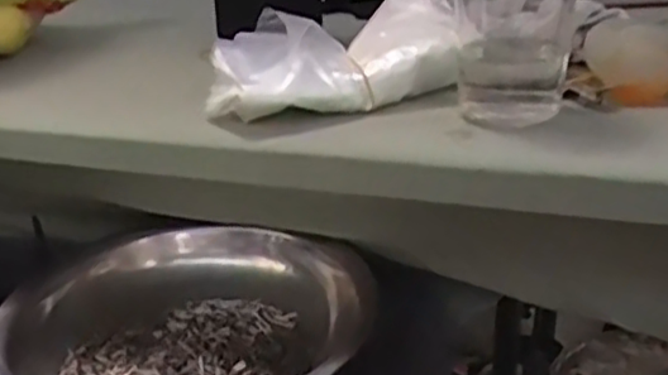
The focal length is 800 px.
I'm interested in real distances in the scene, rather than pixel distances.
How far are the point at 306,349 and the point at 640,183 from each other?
0.266 m

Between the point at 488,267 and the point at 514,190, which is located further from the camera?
the point at 488,267

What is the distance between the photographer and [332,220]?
0.594 meters

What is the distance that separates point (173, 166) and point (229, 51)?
0.081m

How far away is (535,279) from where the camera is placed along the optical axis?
1.960ft

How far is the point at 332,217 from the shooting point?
0.591m

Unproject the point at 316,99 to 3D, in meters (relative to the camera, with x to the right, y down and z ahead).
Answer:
(-0.010, -0.054, 0.490)

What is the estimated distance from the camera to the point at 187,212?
26.03 inches

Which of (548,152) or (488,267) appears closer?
(548,152)

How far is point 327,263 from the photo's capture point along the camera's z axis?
614 millimetres

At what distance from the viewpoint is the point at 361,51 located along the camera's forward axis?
53.6 centimetres

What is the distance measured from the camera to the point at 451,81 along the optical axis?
51.1 centimetres

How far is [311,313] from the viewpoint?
1.935 feet

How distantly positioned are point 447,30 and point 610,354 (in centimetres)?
32.2

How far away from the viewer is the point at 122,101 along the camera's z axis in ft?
1.840

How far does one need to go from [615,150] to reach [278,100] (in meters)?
0.195

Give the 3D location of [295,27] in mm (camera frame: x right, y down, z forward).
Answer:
(-24, -101, 503)

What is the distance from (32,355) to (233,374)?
0.453 feet

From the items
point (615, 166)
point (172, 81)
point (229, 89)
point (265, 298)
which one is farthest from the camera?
point (265, 298)

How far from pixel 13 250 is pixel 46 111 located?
0.198 meters

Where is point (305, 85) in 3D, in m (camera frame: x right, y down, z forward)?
(-0.018, -0.063, 0.494)

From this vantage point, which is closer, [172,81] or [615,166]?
[615,166]

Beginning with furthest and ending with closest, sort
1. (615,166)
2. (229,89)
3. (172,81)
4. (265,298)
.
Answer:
(265,298) > (172,81) > (229,89) > (615,166)
